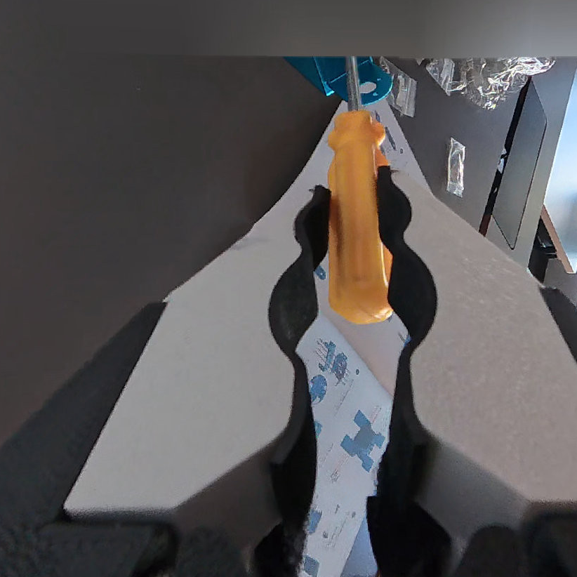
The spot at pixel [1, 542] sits 0.07 m from the camera.
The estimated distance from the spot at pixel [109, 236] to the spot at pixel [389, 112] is 0.31 m.
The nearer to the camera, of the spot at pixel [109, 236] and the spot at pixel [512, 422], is the spot at pixel [512, 422].
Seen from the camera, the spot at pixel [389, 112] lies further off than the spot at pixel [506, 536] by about 0.47 m.
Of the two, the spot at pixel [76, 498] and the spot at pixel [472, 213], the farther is the spot at pixel [472, 213].
